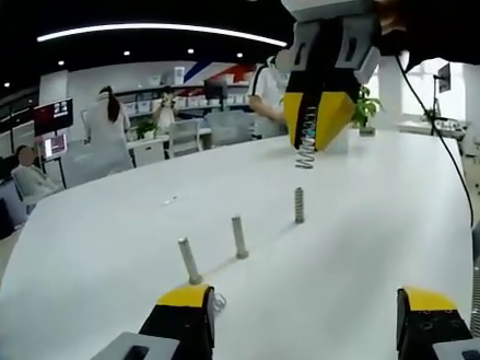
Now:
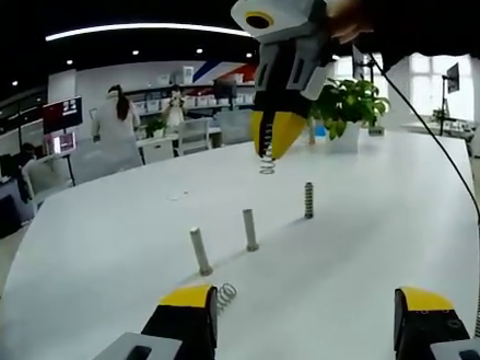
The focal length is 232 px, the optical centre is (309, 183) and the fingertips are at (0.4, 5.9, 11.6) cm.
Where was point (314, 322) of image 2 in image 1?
[307, 330]
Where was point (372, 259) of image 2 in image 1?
[365, 265]
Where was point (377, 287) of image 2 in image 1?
[372, 292]
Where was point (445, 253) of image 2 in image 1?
[439, 256]
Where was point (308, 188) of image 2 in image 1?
[298, 193]
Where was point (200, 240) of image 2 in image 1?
[189, 249]
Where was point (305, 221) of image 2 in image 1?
[296, 227]
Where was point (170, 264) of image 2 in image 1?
[159, 273]
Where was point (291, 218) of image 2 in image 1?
[281, 224]
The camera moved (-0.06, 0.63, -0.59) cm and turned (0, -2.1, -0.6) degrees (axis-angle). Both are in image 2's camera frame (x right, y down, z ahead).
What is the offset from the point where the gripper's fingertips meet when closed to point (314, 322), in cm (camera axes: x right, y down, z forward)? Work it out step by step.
Match in image 1: (307, 330)
Lens distortion: too large to triangulate
Depth by eye ~ 17.7 cm
Right of the camera ~ 0.4 cm
Down from the camera ~ 12.1 cm
Offset = (right, down, depth) - fingertips = (0.4, 12.1, 17.7) - (0.4, 5.9, 11.6) = (0.0, 6.2, 6.1) cm
Would closing now pinch that exact spot? no
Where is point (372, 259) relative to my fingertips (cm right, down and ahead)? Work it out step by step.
Match in image 1: (365, 265)
Lens distortion: small
With the camera's turn undone = (365, 265) rotated by (0, 2.1, 0.6) degrees = (373, 266)
Disparity in y = 266 - 259 = 7 px, too small to triangulate
Depth by eye ~ 26.2 cm
Right of the camera ~ 7.5 cm
Down from the camera ~ 9.2 cm
Offset = (right, down, depth) - fingertips = (7.5, 9.2, 26.2) - (0.4, 5.9, 11.6) = (7.1, 3.3, 14.6) cm
Would closing now pinch that exact spot? no
